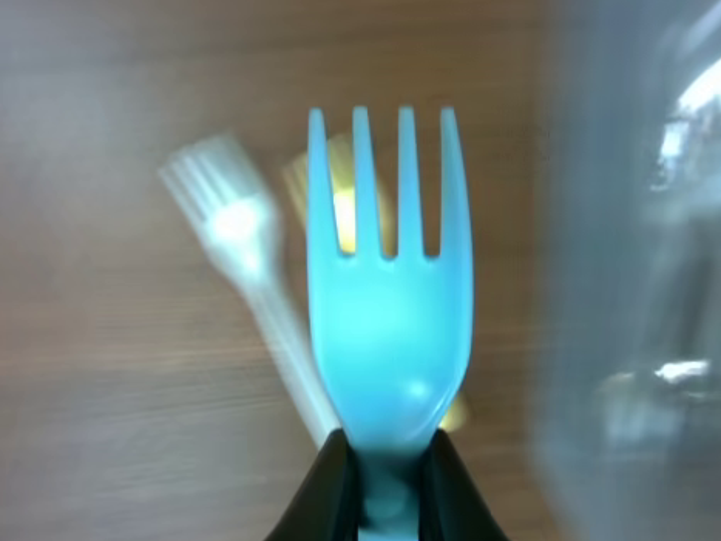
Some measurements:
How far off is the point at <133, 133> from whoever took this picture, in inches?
8.3in
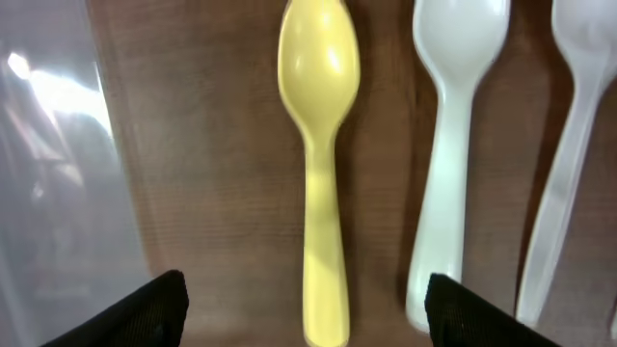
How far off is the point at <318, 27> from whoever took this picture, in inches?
4.6in
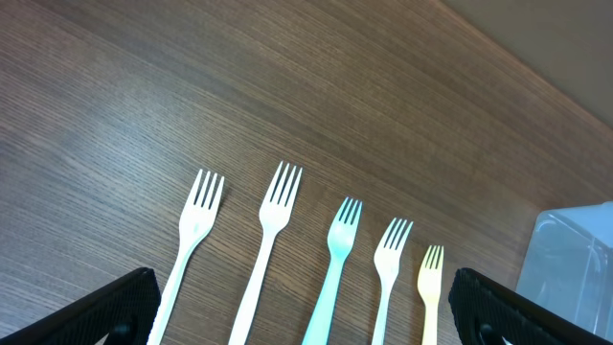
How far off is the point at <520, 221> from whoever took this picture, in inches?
13.9in
